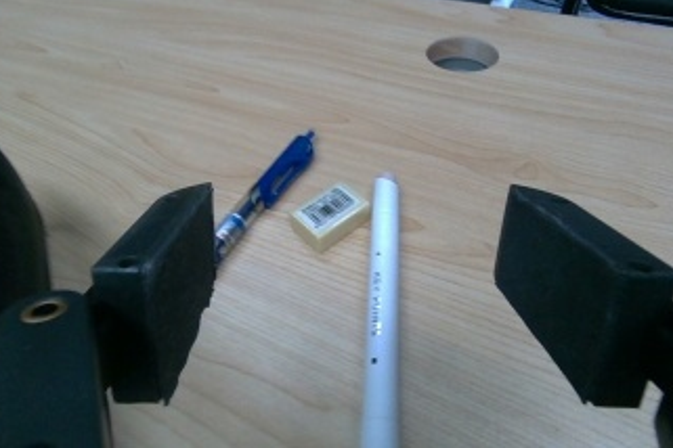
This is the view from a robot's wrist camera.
(1) Rotate this image 180 degrees: would the eraser then appear higher than the white pen at (382, 361)?
Solution: no
(2) If paint floods the photo upward from the bottom, does the white pen at (382, 361) stay clear of it longer than the eraser?
Solution: no
